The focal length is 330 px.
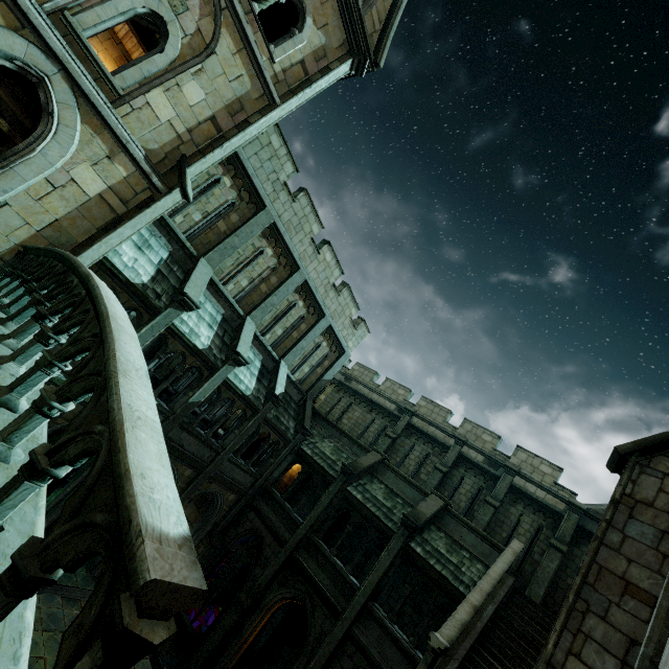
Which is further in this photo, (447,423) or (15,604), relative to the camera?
(447,423)

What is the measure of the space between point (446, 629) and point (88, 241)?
13.0m

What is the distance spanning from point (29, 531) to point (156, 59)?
399 inches

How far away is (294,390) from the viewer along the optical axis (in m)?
18.4

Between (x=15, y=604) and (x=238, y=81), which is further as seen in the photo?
(x=238, y=81)

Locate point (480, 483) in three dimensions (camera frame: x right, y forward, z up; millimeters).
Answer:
(7670, 17594, -7835)

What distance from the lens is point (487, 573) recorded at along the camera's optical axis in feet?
35.2

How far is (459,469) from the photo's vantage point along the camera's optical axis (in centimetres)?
1841

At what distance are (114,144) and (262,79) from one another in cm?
470

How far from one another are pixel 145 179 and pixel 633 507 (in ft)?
40.5

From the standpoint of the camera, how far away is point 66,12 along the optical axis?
6.80 metres

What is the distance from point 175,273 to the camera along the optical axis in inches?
466

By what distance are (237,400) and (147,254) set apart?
6.88 m

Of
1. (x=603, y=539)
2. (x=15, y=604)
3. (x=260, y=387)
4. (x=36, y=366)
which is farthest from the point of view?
(x=260, y=387)

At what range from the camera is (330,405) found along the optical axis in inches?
962

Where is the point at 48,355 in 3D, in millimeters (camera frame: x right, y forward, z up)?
(-2584, 3023, -194)

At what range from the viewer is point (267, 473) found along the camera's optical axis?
1680cm

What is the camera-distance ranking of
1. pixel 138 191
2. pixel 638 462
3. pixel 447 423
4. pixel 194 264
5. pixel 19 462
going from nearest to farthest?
1. pixel 19 462
2. pixel 638 462
3. pixel 138 191
4. pixel 194 264
5. pixel 447 423

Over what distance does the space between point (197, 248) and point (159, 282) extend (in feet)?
7.25

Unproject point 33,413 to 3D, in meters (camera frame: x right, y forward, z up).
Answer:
(-2.28, 2.54, -0.60)

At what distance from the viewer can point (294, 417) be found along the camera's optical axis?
18.1 meters

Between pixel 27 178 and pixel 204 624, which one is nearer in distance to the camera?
pixel 27 178

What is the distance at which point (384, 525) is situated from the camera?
13.9m
